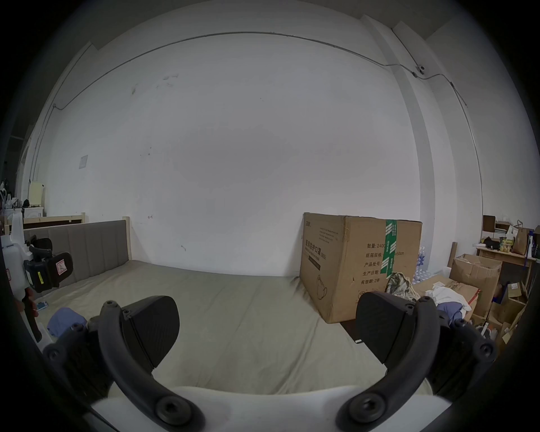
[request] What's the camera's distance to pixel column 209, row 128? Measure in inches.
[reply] I'd estimate 43.5 inches.
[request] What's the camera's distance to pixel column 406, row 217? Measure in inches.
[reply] I'd estimate 49.5 inches.
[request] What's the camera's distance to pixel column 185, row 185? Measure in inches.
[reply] I'd estimate 43.9 inches.
